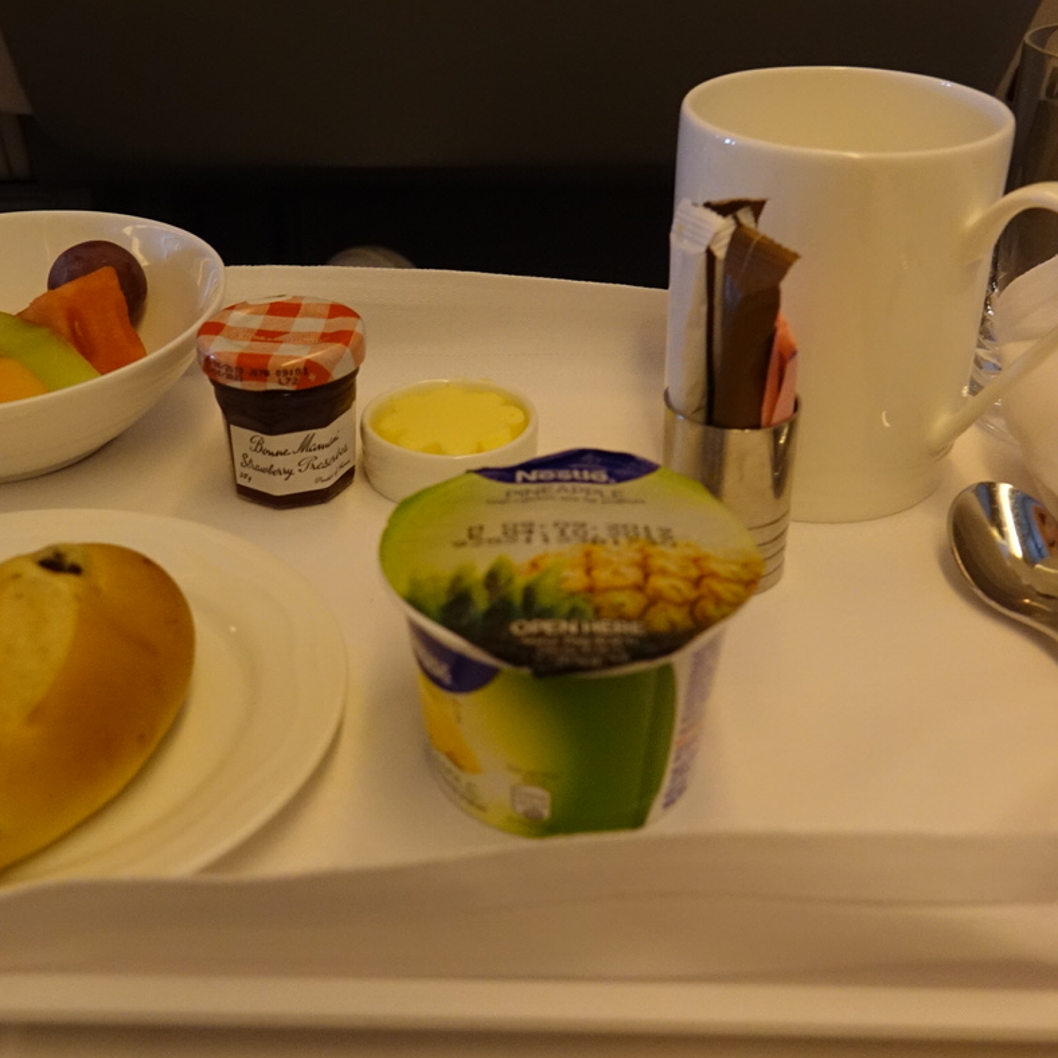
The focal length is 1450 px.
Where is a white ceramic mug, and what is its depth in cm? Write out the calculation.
Position in the image: (878, 261)
Opposite edges: (830, 65), (934, 487)
Size in the image = √((934 − 830)² + (487 − 65)²) = 435 px
Real size ≈ 9.8 cm
Distance from the camera = focal length × real size / size in the image = 1450 × 9.8 / 435 = 32.7 cm
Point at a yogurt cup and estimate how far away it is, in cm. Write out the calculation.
Position in the image: (565, 632)
Opposite edges: (547, 832), (582, 451)
Size in the image = √((582 − 547)² + (832 − 451)²) = 383 px
Real size ≈ 6.7 cm
Distance from the camera = focal length × real size / size in the image = 1450 × 6.7 / 383 = 25.4 cm
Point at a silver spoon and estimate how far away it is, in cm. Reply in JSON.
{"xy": [1049, 606], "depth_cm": 31.1}
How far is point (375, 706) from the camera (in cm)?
29.6
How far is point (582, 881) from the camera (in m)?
0.24
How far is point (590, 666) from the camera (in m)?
0.24
